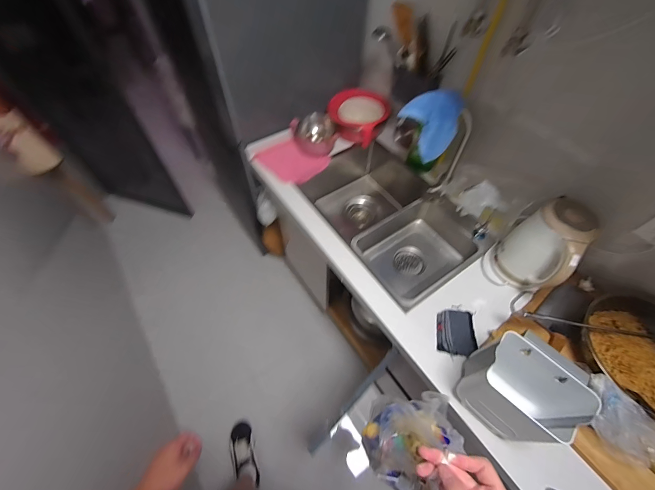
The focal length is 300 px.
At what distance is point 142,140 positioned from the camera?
6.278 ft

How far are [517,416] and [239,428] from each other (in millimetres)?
1180

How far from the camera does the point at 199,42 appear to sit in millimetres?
923

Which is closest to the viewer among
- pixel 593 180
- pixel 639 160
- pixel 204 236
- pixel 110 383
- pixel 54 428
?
pixel 639 160

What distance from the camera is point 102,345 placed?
1481 mm

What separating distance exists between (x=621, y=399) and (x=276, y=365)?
1266 millimetres

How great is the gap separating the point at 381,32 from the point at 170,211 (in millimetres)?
1885

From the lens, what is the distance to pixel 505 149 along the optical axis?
1.19 m

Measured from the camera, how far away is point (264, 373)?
1473 mm

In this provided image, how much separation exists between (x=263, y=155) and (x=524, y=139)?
1015mm

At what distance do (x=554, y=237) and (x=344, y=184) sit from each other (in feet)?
2.85

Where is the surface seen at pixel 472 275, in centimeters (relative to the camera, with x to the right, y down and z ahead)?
(57.1, 12.2, 116.9)

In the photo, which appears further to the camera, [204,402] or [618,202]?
[204,402]

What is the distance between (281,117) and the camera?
4.755ft

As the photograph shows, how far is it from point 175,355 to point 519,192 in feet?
5.47

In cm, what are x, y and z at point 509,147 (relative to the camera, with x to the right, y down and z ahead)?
(72.2, -38.7, 117.4)

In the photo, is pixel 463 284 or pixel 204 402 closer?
pixel 463 284

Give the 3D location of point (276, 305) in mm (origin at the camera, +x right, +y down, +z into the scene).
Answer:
(-277, 331, 1616)

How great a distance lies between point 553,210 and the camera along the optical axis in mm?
734

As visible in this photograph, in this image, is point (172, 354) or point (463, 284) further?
point (172, 354)

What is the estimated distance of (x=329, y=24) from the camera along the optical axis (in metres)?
1.32

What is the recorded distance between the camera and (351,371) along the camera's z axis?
4.616 feet

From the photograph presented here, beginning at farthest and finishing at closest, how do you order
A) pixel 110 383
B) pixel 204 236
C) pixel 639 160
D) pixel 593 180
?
pixel 204 236 > pixel 110 383 > pixel 593 180 > pixel 639 160
